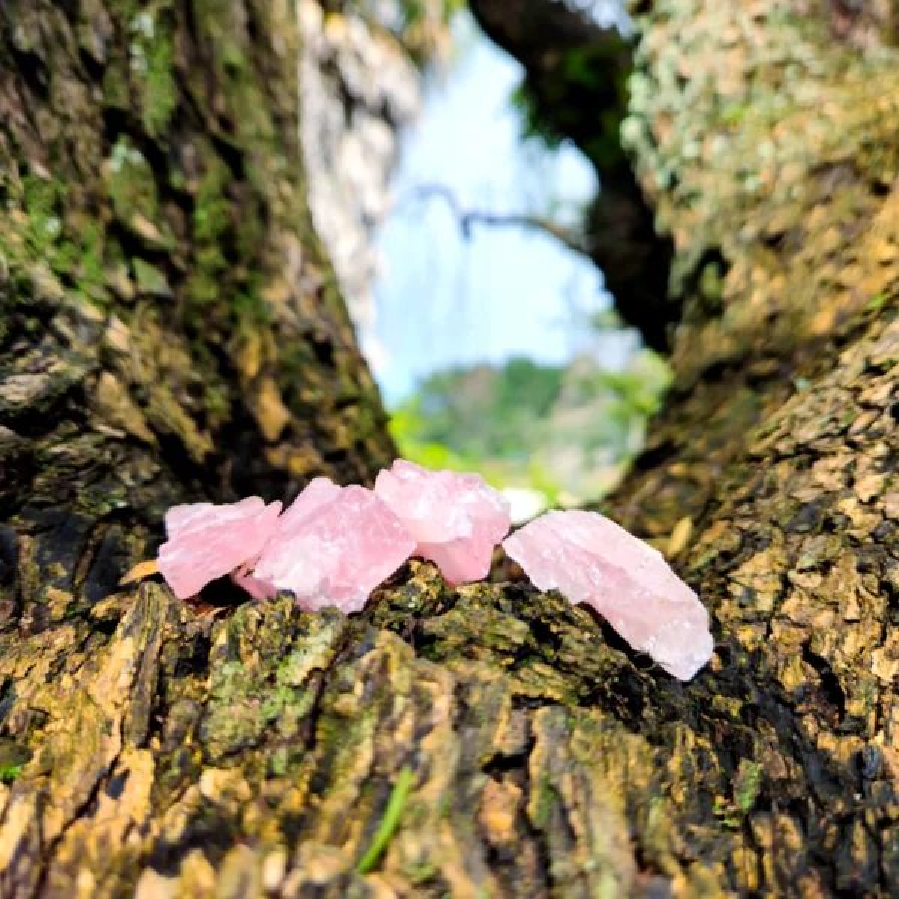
What would the pink mineral specimen located at (618, 585) measure tip to tip? No need to be exact.
38 mm
What's the depth of the pink mineral specimen located at (618, 585) in this frame? No need to be exact.
162 mm
